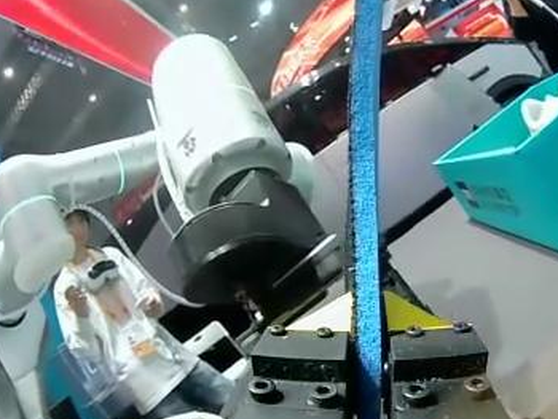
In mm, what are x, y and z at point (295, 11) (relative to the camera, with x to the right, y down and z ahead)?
(149, -3838, 5839)

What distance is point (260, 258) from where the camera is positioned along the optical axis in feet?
0.619

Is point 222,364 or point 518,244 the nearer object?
point 518,244

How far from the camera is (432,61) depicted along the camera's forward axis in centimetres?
229.7

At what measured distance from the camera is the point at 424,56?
2308 millimetres

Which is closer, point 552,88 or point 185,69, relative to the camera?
point 185,69

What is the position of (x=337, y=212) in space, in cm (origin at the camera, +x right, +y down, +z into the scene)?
(44.0, 2.5, 254.3)

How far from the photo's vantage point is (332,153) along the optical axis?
8.223 ft

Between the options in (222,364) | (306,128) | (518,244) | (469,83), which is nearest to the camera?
(518,244)

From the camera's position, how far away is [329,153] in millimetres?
2512

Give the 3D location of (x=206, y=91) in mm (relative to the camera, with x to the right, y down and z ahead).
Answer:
(-65, -96, 270)

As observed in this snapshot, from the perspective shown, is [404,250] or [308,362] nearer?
[308,362]

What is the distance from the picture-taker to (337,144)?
248.8cm

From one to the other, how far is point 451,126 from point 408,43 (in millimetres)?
771

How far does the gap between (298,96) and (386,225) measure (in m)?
1.251

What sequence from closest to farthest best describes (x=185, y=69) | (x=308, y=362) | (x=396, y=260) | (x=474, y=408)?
(x=474, y=408) → (x=308, y=362) → (x=185, y=69) → (x=396, y=260)

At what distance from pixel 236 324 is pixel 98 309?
1.453 meters

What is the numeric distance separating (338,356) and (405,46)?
2.791 m

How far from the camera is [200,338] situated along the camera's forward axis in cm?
223.1

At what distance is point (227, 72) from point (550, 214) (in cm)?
35.1

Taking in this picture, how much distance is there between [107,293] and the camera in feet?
4.431

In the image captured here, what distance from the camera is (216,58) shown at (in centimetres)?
30.1

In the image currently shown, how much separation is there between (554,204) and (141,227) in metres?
3.327
